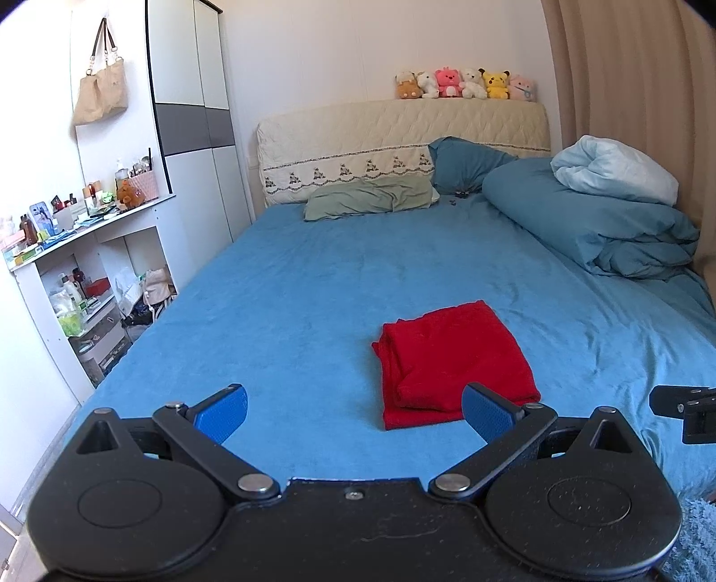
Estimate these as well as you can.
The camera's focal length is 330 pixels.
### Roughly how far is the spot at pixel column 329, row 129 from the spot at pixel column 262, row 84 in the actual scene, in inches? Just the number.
23.4

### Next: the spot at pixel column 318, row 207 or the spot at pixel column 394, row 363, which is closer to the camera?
spot at pixel column 394, row 363

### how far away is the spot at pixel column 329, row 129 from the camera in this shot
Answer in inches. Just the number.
69.1

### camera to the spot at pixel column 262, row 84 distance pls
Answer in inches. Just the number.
68.3

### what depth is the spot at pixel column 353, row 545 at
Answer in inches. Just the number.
1.8

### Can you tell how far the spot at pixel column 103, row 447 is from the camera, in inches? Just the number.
2.8

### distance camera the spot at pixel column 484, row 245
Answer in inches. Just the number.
38.4

